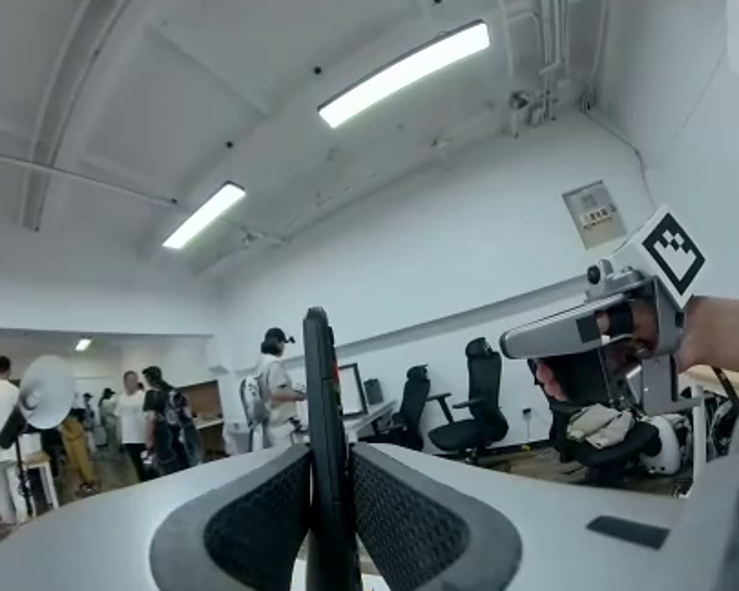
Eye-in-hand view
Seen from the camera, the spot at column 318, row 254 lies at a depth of 3.40 meters.
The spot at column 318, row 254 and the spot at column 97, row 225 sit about 2.89 meters from each other.
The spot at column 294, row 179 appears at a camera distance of 2.90 meters.
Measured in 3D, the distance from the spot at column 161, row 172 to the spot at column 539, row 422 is 4.48 meters.
